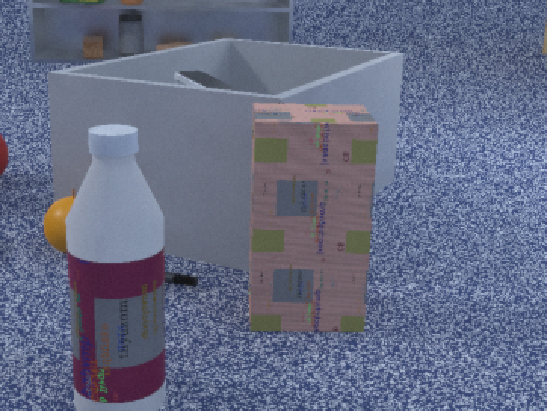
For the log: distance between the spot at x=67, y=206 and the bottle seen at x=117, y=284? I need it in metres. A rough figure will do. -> About 0.30 m apart.
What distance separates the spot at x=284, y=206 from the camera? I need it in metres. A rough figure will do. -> Maybe 0.62 m.
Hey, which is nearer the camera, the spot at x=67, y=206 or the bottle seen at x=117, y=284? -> That would be the bottle seen at x=117, y=284.
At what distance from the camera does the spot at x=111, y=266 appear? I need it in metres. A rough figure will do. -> I'd say 0.49 m.
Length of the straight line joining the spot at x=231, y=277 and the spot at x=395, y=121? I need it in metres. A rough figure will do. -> The distance is about 0.39 m.
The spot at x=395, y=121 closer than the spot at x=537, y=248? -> nope
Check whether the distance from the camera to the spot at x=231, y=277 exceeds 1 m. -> nope
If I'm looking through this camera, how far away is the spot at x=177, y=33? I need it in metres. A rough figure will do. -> Around 2.19 m.
